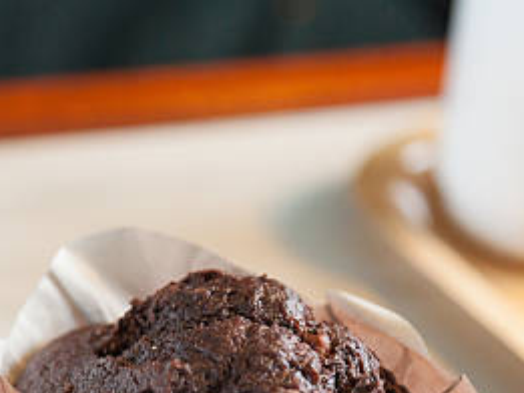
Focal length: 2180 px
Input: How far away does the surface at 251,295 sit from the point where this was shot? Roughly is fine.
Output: 0.46m
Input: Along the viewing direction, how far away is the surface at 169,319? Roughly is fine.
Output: 0.46m
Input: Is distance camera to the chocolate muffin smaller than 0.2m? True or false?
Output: false
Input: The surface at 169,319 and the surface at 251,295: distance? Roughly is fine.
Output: 0.02m
